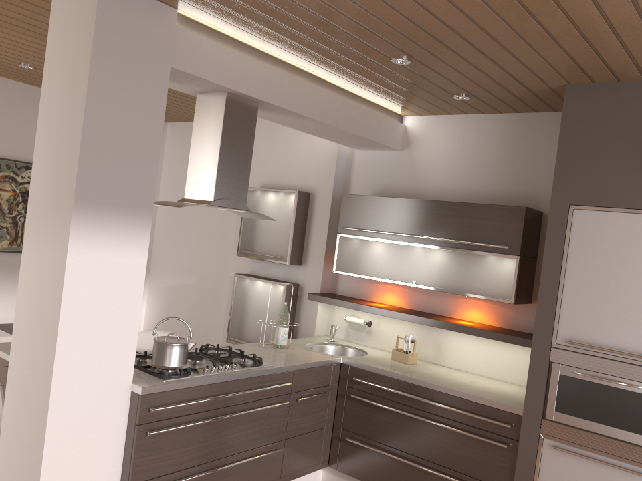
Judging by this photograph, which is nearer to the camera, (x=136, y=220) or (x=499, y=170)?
(x=136, y=220)

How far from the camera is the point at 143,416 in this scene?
282 centimetres

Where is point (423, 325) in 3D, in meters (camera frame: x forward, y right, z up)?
(4.30, 0.75, -0.62)

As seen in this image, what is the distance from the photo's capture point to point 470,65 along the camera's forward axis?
10.1 ft

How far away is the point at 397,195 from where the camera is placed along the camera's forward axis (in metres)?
4.51

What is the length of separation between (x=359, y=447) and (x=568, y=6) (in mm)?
2888

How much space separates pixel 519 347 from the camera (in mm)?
3857

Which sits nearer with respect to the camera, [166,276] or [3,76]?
[3,76]

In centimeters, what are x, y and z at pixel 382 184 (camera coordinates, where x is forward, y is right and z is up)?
(460, 48, 43)

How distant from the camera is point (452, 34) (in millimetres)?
2675

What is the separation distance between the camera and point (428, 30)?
8.74ft

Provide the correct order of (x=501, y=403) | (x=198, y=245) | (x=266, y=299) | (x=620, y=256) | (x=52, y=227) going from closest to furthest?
(x=52, y=227) < (x=620, y=256) < (x=501, y=403) < (x=266, y=299) < (x=198, y=245)

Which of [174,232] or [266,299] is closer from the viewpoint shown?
[266,299]

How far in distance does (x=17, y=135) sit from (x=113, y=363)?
10.7 feet

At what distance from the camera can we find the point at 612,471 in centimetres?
294

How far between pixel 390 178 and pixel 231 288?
1.81 metres

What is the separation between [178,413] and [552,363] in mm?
1975

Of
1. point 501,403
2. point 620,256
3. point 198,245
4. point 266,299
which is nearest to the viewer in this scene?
point 620,256

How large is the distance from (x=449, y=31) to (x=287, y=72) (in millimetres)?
1149

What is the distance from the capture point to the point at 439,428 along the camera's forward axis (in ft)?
11.7

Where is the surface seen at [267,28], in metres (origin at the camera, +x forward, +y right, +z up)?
(2.92, -0.26, 1.04)

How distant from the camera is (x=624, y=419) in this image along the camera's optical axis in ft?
9.56

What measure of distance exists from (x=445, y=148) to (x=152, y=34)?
7.54 feet
